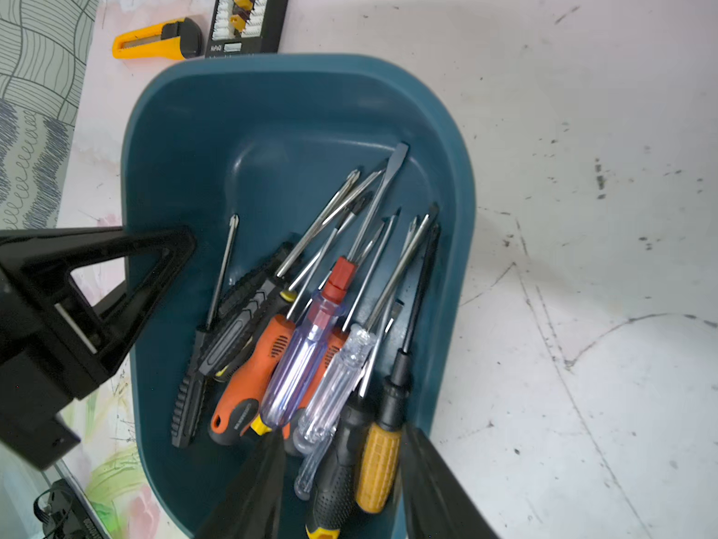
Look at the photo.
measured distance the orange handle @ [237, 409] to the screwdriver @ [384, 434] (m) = 0.091
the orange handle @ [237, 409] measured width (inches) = 0.8
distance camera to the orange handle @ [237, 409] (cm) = 18.7
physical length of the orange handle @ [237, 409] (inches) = 3.3
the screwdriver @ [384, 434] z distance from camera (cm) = 15.0
